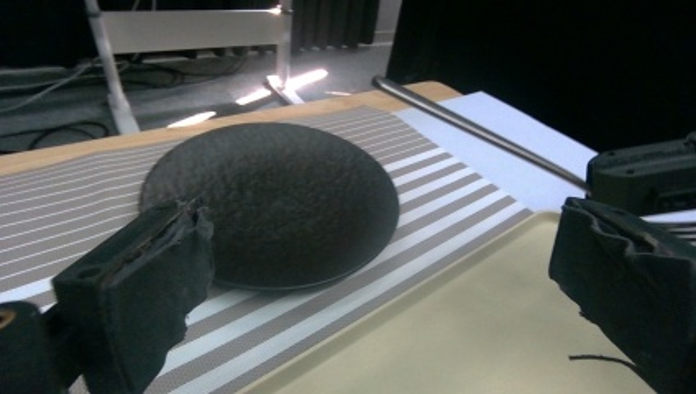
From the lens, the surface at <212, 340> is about 217 millimetres away.
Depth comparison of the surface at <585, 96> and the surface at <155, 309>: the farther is the surface at <585, 96>.
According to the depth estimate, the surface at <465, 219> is 343 millimetres from the camera.
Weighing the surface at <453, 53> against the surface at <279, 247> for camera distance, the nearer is the surface at <279, 247>.
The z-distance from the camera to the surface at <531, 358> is 239 millimetres.
